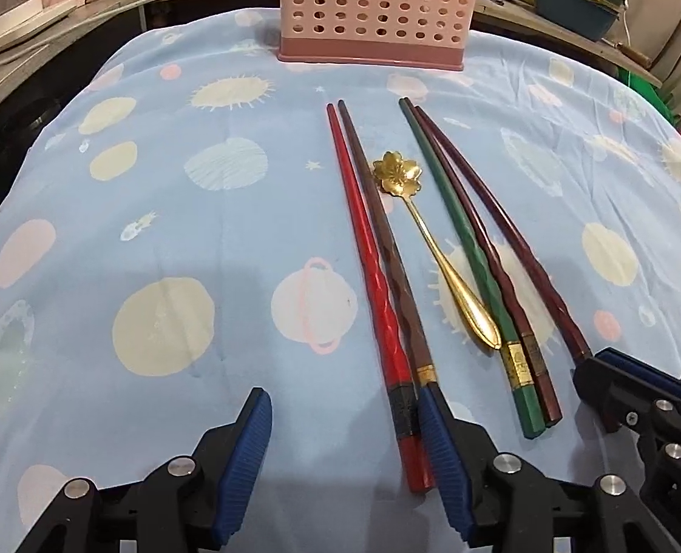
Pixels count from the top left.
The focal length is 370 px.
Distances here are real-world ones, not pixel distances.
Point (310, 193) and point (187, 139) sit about 98 mm from each other.
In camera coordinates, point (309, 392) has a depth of 129 mm.
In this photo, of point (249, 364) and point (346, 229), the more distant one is point (346, 229).
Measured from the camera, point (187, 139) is 216 mm away.
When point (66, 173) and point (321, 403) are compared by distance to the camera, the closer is point (321, 403).
